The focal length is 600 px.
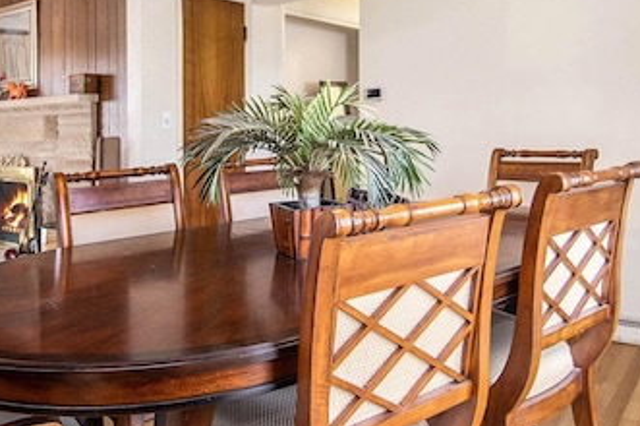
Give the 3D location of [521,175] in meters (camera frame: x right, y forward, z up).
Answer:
(0.87, 2.62, 0.17)

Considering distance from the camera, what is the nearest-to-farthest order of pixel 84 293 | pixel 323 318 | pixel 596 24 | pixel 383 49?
1. pixel 323 318
2. pixel 84 293
3. pixel 596 24
4. pixel 383 49

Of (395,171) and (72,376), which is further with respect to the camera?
(395,171)

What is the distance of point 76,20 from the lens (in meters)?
4.46

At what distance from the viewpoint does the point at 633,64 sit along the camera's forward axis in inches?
118

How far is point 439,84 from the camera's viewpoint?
3.59m

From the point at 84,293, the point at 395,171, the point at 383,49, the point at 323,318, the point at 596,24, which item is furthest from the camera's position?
the point at 383,49

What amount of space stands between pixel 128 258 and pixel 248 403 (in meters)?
0.57

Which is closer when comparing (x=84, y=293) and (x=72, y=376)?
(x=72, y=376)

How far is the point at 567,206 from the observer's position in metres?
1.41

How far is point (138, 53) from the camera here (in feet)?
12.0

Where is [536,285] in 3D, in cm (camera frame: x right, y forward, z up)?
(48, 138, -16)

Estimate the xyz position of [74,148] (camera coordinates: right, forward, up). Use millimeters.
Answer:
(-1885, 4458, 502)

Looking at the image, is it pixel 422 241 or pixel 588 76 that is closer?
pixel 422 241

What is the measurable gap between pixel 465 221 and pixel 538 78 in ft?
8.13

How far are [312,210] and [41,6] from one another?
4.26 meters

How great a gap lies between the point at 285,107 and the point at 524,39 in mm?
2165

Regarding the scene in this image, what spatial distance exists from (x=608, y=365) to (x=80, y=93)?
12.1 ft

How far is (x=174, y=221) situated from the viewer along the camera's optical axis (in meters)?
2.18

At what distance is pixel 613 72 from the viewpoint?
304cm

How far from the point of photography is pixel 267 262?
1611mm

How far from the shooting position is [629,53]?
9.81 feet

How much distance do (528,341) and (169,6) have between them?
3.20 meters
